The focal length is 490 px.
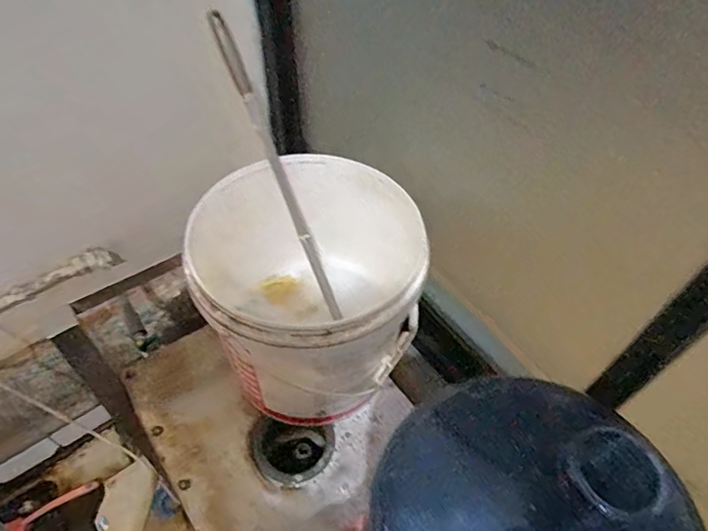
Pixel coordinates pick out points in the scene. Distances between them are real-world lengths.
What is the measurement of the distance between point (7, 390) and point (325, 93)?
0.986 metres

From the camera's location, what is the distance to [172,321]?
134.1cm

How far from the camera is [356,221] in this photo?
79.2 cm

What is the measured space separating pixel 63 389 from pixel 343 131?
0.949m

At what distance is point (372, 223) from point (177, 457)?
1.518 ft

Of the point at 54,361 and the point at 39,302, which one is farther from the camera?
the point at 54,361

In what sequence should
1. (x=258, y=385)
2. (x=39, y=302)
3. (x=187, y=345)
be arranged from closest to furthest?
(x=258, y=385)
(x=187, y=345)
(x=39, y=302)

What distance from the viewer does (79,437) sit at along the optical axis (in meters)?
1.369

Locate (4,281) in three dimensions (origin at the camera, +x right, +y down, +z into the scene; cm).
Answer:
(-69.0, 3.1, 97.3)

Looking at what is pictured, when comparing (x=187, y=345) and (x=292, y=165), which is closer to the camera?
(x=292, y=165)

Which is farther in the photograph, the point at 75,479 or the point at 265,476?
the point at 75,479

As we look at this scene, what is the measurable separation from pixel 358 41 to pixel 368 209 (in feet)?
1.250

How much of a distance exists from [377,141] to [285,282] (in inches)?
15.88

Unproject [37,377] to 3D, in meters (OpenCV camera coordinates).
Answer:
(-0.745, 0.264, 1.161)

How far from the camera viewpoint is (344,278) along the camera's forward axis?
0.818 metres

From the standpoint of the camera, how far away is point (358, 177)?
2.447 ft

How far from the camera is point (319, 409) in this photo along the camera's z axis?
2.375 feet

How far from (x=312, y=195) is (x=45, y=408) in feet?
3.199

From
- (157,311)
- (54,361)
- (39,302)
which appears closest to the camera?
(39,302)

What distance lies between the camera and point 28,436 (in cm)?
127.5

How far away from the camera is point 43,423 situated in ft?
4.199

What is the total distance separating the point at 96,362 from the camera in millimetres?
982

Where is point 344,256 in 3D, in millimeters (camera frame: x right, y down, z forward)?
(-15, -14, 817)
